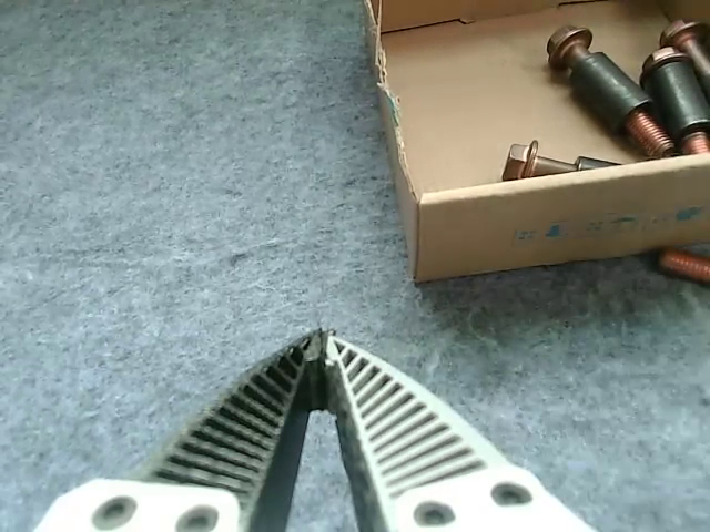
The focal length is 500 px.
Q1. As seen in the photo, which lies farther from the camera: the loose bolt @ x=682, y=265 or the spot at pixel x=279, y=166?
A1. spot at pixel x=279, y=166

Q2. Now determine: the spot at pixel x=679, y=486 or the spot at pixel x=70, y=115, which is farther from the camera?
A2. spot at pixel x=70, y=115

Q3. Relative to the camera, is the spot at pixel x=312, y=51 farther off than the spot at pixel x=676, y=136? Answer yes or no.
A3. Yes

Q4. From this vantage point, how far off is the spot at pixel x=169, y=480, in cm?
A4. 8.2

Q5. Work out how far the spot at pixel x=516, y=100 is from the camera's viewpoint. (Unit: cm)
A5. 23.0

